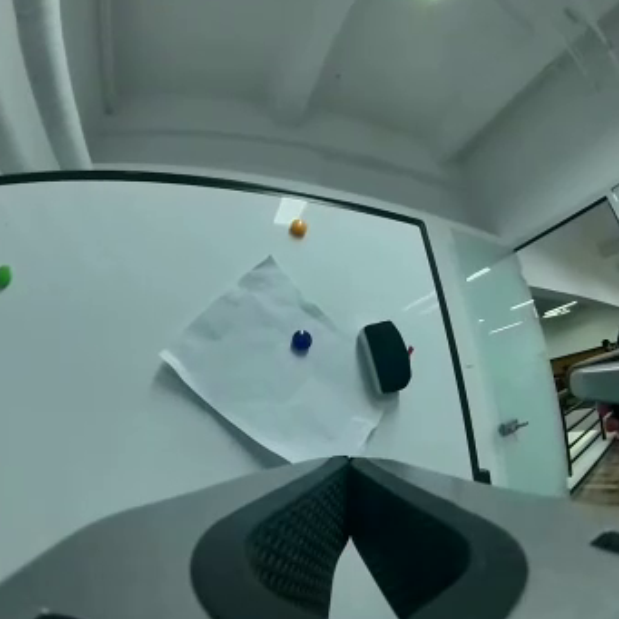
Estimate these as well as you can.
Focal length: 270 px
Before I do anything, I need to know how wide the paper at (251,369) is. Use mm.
205 millimetres
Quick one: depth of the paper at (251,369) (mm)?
359 millimetres
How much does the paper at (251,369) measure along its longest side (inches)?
12 inches
